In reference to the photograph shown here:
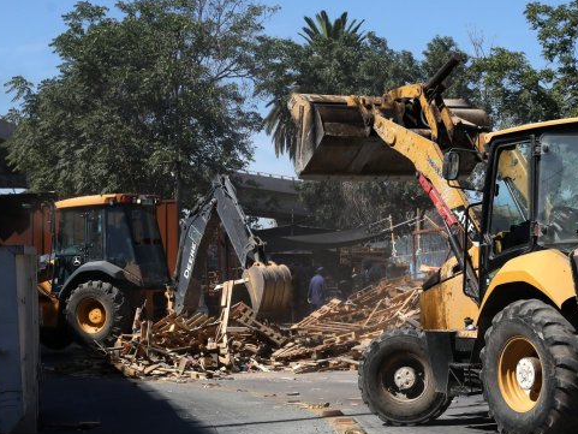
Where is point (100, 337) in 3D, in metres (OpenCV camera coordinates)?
(-3.70, 2.36, 21.22)

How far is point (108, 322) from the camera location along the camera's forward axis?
836 inches

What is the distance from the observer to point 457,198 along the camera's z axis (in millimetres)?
11281

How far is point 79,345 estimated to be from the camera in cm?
2301

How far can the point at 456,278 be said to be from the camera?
11204 mm

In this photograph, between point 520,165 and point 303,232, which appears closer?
point 520,165

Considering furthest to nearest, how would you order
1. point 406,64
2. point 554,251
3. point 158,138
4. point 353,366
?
point 406,64 → point 158,138 → point 353,366 → point 554,251

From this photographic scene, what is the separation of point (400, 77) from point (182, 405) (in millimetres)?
33745

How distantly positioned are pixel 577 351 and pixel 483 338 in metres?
1.54

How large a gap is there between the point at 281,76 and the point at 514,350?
123 ft

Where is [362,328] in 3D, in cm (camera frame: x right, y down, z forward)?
(147, 225, 2140)

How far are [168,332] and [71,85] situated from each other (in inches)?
714

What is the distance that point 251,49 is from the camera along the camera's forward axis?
1641 inches

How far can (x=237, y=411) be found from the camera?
42.9 ft

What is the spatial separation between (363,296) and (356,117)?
11.7 m

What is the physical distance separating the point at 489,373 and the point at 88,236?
14225mm

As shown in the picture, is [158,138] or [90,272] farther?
[158,138]

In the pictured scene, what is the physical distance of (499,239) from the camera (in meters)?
10.4

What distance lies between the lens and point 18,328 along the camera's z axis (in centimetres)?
945

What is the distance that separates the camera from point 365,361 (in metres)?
11.3

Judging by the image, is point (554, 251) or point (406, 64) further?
point (406, 64)

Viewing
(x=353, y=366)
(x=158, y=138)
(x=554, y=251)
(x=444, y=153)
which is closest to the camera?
(x=554, y=251)

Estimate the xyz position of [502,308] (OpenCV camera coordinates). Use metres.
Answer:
(2.04, 0.87, 10.08)
